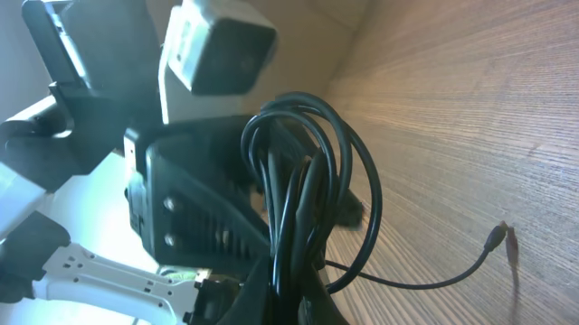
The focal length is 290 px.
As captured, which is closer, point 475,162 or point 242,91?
point 242,91

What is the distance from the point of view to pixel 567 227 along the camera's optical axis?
0.195 m

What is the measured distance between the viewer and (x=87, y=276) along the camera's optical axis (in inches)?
14.39

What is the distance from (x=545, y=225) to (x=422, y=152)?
170 millimetres

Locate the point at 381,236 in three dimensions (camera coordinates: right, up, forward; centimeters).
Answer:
(11.9, -9.4, 36.9)

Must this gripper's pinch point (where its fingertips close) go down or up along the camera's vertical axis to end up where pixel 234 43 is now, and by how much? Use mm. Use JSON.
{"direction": "up", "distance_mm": 89}

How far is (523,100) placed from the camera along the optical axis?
0.266 meters

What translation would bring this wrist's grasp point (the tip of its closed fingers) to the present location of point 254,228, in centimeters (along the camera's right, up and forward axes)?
(-1.2, 0.8, 2.0)

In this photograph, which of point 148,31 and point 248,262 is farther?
point 148,31

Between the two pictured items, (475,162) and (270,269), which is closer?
(270,269)

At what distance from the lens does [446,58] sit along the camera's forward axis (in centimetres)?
40.4

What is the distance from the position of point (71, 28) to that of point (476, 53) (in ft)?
1.320

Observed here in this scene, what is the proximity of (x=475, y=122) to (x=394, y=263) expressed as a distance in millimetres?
175

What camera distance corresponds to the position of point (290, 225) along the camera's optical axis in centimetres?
8.6

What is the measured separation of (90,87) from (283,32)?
77.3cm

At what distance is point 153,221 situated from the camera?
13.5cm

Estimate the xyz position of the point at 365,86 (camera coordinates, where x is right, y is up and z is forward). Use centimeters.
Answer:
(17.0, 16.4, 63.6)

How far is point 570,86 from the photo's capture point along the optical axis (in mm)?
234

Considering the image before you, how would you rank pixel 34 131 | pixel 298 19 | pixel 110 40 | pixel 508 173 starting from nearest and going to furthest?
1. pixel 110 40
2. pixel 34 131
3. pixel 508 173
4. pixel 298 19

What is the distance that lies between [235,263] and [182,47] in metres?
0.099

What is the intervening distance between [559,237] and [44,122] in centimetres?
36.3

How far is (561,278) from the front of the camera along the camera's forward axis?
0.614ft

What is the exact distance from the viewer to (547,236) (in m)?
0.203

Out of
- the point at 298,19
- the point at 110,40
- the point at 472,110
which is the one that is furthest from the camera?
the point at 298,19

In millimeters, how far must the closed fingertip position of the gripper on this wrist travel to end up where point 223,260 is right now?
46

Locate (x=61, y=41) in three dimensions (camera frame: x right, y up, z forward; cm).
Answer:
(-13.8, 7.4, 17.8)

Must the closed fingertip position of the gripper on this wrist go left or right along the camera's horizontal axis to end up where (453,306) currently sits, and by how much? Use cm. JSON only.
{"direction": "right", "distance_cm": 14.0}
